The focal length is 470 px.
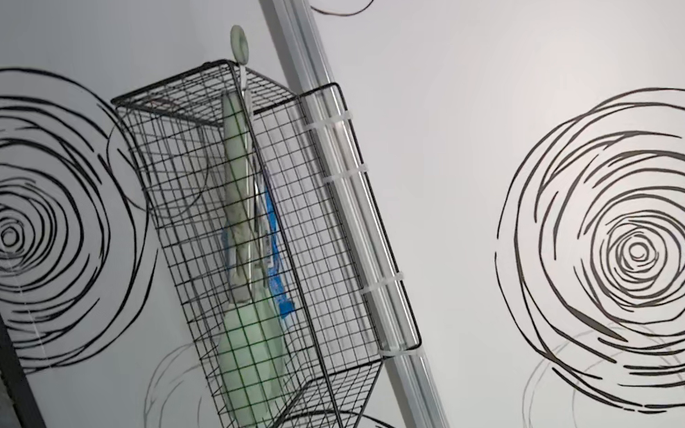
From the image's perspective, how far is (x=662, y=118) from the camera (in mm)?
419

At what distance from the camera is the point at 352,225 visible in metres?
0.472

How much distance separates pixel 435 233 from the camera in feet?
1.596

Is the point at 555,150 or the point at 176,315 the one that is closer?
the point at 555,150

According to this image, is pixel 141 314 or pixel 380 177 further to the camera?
pixel 141 314

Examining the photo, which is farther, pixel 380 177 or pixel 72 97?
pixel 72 97

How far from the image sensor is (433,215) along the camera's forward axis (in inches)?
19.13

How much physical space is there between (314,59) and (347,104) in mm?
50

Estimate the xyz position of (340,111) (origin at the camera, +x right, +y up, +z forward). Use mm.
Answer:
(1, 92, 463)

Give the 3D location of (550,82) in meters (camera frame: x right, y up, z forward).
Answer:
(0.212, 0.125, 0.447)

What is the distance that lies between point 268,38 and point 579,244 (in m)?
0.386

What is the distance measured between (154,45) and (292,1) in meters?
0.176

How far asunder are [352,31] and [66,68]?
320mm

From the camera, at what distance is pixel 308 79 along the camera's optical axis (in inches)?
18.64

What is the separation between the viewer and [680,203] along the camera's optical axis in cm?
41.8

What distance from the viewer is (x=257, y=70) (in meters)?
0.532

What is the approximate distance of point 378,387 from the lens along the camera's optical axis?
519mm

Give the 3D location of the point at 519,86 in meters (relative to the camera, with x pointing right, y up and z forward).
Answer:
(0.182, 0.122, 0.456)

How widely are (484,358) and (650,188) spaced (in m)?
0.241

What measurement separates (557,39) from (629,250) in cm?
21.6

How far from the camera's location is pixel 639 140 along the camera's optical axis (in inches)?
16.76
